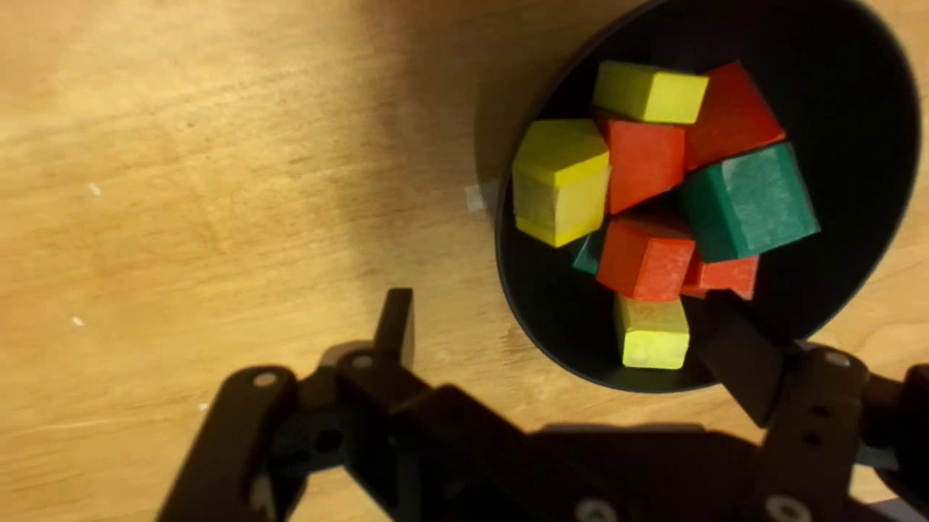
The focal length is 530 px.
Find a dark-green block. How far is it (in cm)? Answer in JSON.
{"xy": [769, 196], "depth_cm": 21.7}
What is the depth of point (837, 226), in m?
0.241
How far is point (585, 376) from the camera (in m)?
0.238
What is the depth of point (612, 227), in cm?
23.6
